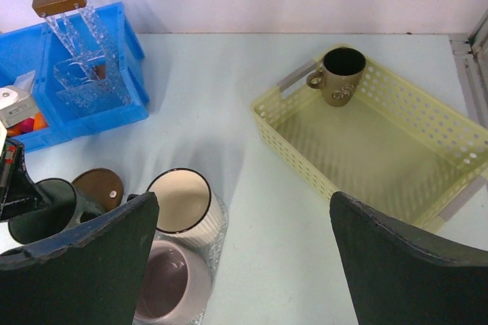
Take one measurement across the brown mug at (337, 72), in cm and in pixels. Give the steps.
Real size: about 7.0 cm
Edge pixels: (322, 61), (356, 87)
Size in the image = sqrt((356 - 322)^2 + (87 - 61)^2) = 43 px
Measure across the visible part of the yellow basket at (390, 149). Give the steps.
Real size: about 29.2 cm
Edge pixels: (277, 84), (466, 200)
Size in the image = sqrt((466 - 277)^2 + (200 - 84)^2) = 222 px
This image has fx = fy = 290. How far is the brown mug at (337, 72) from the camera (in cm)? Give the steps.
Distance from the camera = focal length * real size / size in the image = 290 * 7.0 / 43 = 47.2 cm
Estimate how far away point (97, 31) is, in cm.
51.9
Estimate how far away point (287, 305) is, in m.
0.384
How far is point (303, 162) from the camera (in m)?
0.408
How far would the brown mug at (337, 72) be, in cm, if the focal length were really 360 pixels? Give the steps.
Distance from the camera = focal length * real size / size in the image = 360 * 7.0 / 43 = 58.6 cm
